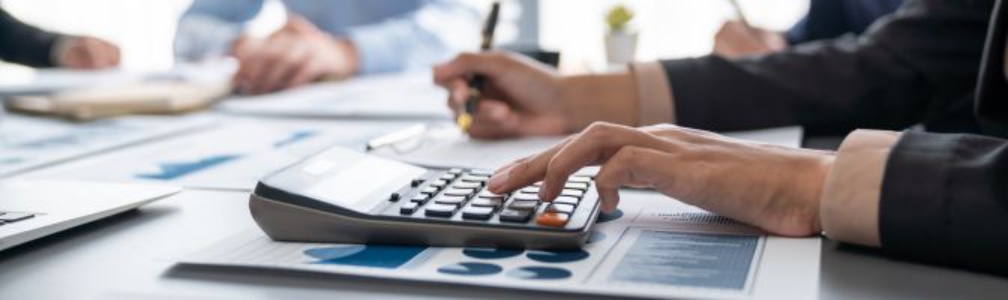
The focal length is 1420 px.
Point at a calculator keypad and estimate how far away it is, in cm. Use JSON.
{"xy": [488, 203], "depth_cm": 76.9}
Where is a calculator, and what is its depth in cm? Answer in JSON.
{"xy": [414, 204], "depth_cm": 76.1}
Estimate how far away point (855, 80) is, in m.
1.131
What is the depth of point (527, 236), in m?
0.729
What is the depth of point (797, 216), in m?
0.762
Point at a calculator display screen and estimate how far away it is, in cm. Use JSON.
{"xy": [347, 179], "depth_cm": 80.6}
